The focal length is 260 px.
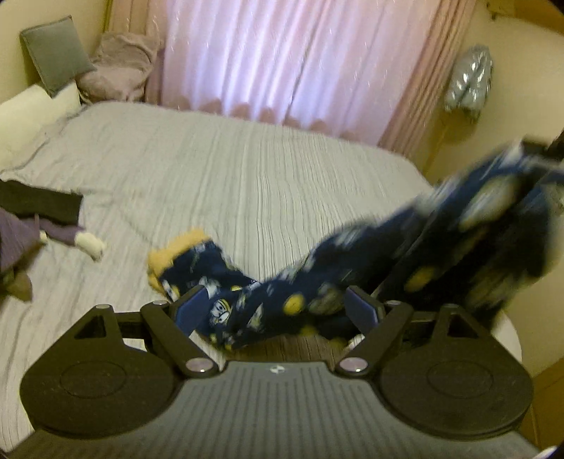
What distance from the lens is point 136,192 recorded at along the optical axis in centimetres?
69.4

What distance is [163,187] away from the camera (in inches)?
29.06

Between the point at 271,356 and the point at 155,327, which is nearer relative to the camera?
the point at 155,327

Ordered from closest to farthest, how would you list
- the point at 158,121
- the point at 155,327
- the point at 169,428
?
1. the point at 169,428
2. the point at 155,327
3. the point at 158,121

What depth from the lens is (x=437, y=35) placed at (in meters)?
1.308

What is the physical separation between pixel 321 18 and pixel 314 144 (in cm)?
94.2

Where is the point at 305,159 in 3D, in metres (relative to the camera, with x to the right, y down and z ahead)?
(0.115, -0.301, 1.075)

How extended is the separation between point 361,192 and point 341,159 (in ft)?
0.808

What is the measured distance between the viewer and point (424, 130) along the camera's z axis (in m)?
1.872

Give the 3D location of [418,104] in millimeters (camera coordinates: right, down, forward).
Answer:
(1115, -1006, 1718)

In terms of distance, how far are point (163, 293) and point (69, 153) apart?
2.342ft

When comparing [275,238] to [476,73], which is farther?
[476,73]

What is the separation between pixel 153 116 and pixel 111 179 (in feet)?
1.764

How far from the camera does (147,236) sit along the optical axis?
600mm

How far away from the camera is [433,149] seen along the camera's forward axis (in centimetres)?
202.0

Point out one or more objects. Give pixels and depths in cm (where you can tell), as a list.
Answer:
- dark blue fleece garment (353, 282)
- silver balloon (469, 81): 128.0 cm
- grey-striped bed cover (229, 184): 82.9 cm

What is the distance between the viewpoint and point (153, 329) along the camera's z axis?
7.9 centimetres

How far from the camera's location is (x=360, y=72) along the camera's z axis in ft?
5.028
